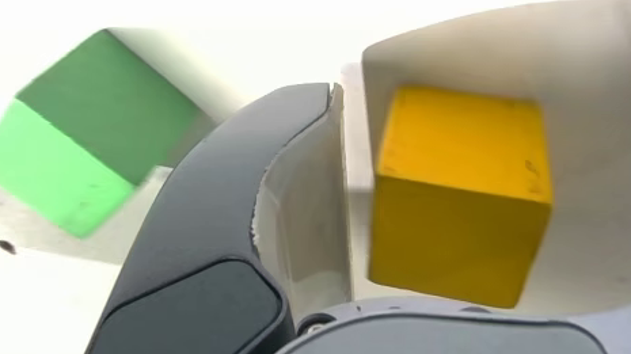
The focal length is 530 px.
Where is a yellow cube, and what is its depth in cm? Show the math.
Pixel: (463, 191)
Endpoints: (376, 185), (550, 209)
Size in pixels = √((550 - 376)² + (209 - 185)²) = 176 px
True size ≈ 3.7 cm
Distance from the camera = focal length × true size / size in pixels = 530 × 3.7 / 176 = 11.1 cm
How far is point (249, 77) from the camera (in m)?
0.160
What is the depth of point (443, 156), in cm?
12.2
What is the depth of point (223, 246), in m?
0.076
